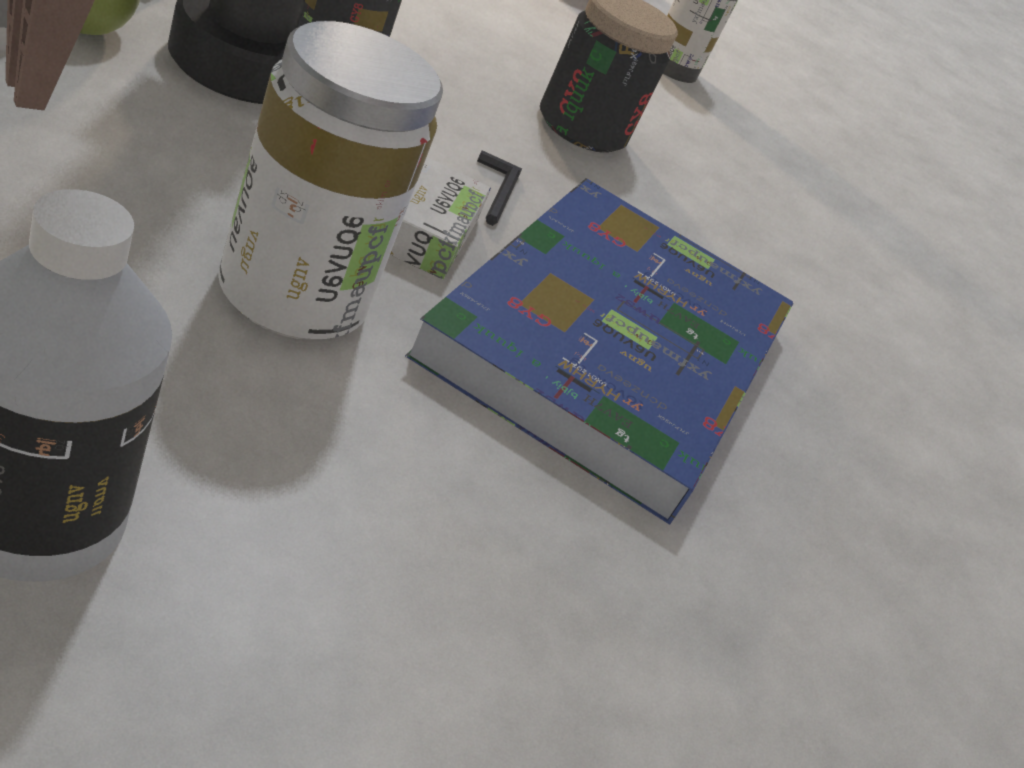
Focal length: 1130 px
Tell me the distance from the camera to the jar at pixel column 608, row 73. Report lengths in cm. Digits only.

82.4

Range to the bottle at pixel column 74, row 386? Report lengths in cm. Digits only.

35.8

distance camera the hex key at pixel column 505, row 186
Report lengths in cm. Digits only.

75.9

